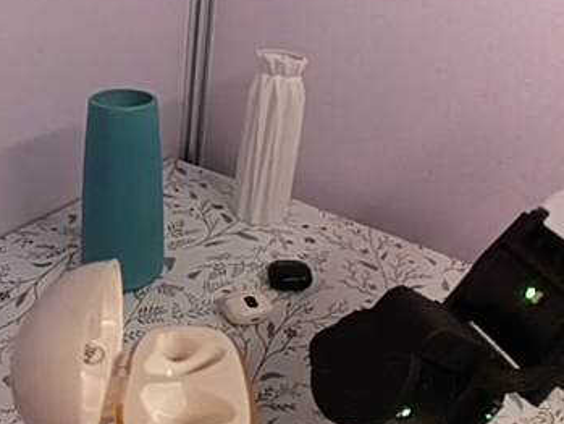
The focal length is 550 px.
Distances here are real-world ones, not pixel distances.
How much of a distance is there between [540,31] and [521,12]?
0.037 meters

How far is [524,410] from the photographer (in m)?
0.527

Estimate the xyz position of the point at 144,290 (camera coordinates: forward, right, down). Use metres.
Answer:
(0.610, -0.155, 0.090)

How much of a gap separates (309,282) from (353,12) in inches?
16.00

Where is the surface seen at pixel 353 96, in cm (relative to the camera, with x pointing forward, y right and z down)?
(83.6, 11.2, -17.6)

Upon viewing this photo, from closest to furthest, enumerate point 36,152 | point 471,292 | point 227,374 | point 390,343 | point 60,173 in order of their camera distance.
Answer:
point 227,374
point 390,343
point 471,292
point 36,152
point 60,173

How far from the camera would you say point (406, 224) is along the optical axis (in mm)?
868

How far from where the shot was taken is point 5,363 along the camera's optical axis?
465 millimetres

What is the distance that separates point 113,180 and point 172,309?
15.7cm

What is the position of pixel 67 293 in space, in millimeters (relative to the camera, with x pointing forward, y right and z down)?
(82, -34, 13)

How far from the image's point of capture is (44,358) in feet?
0.230

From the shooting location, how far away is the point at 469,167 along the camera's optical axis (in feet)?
2.600

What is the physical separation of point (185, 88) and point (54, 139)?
0.999 ft

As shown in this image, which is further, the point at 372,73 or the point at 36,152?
the point at 372,73

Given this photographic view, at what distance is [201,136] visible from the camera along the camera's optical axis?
3.244ft

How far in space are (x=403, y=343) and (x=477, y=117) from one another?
1.955 ft

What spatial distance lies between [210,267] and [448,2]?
48.8cm

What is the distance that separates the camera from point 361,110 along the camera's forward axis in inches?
33.03

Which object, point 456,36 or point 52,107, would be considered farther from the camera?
point 456,36

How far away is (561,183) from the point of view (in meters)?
0.735

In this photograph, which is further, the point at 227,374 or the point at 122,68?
the point at 122,68

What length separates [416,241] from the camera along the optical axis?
87.1 centimetres

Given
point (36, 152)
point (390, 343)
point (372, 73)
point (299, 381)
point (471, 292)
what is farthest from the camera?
point (372, 73)
